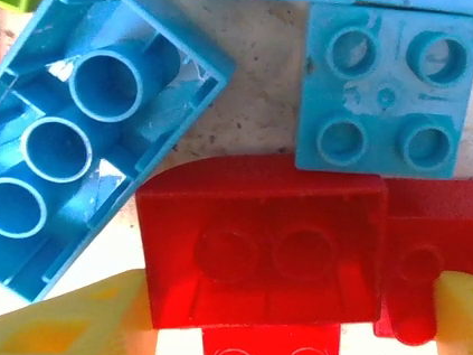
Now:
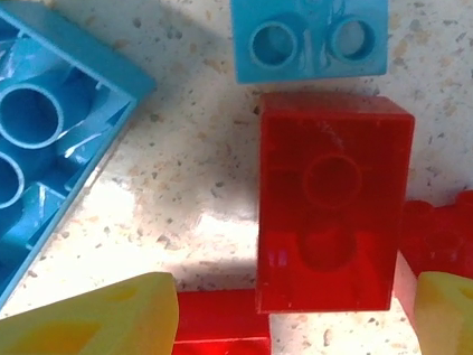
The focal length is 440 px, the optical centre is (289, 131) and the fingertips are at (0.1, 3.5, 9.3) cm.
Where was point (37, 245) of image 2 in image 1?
[98, 226]
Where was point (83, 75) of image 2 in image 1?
[168, 47]
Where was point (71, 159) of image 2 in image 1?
[137, 135]
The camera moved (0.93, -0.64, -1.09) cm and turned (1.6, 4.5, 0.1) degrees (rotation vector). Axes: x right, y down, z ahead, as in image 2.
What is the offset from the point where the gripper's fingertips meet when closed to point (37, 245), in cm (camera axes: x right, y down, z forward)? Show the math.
Same point in image 1: (98, 226)
Lens distortion: too large to triangulate
Depth ≈ 9.6 cm
Right of the camera = (x - centre x) * depth / focal length = (37 - 289) * 9.6 / 440 = -5.5 cm
Down from the camera = (y - centre y) * depth / focal length = (245 - 131) * 9.6 / 440 = 2.5 cm
From the fingertips = (right, down, depth) - fingertips = (-5.5, 2.5, 9.6) - (0.1, 3.5, 9.3) = (-5.6, -1.0, 0.3) cm
Is that point where the fingertips would close? no
